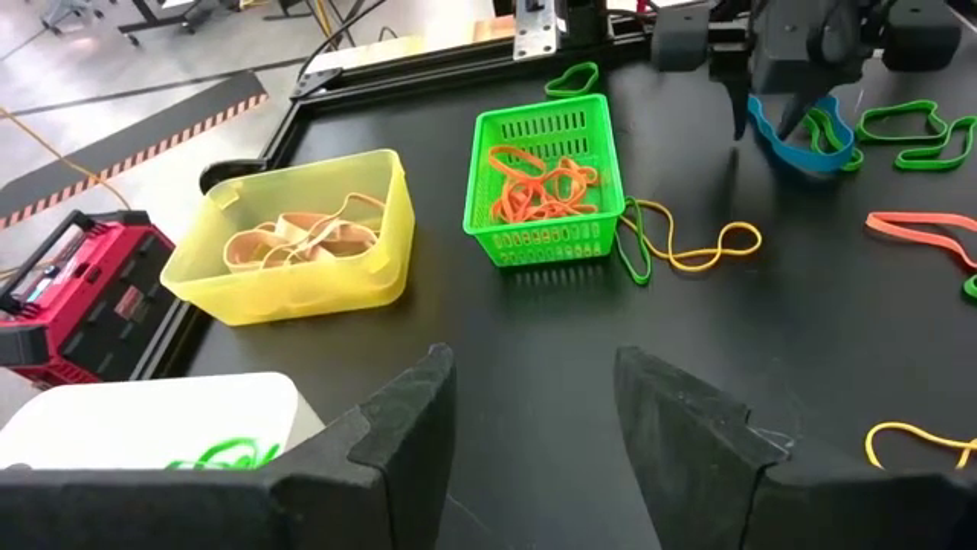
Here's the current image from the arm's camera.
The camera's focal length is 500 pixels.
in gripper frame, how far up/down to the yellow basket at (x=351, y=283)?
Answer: You'd move 76 mm down.
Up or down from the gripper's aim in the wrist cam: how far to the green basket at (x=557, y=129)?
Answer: Around 31 mm up, I think.
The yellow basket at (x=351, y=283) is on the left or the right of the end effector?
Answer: Pretty sure it's left.
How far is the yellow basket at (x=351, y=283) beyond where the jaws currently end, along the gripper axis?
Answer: 256 mm from the fingertips.
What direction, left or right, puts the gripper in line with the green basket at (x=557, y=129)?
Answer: Right, as far as I can tell.
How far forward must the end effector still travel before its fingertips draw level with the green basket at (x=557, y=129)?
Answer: Close to 372 mm.
